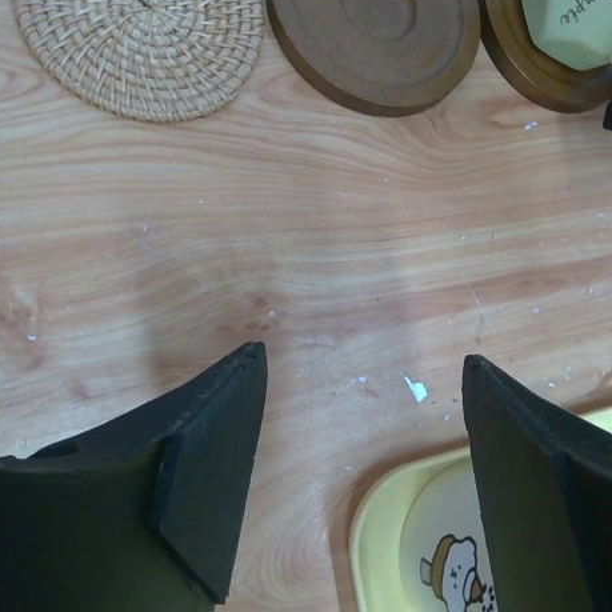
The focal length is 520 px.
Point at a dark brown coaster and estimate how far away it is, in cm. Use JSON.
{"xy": [538, 74], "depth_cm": 28.0}
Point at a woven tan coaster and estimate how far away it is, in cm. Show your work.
Position in the image: (139, 34)
Edge pixels: (30, 47), (260, 47)
Apparent size = 260 − 30 = 230 px
Physical size ≈ 9.1 cm
Distance from the camera = focal length × physical size / apparent size = 520 × 9.1 / 230 = 20.6 cm
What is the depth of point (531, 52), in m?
0.28
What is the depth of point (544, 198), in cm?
28.7
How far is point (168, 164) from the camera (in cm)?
22.0
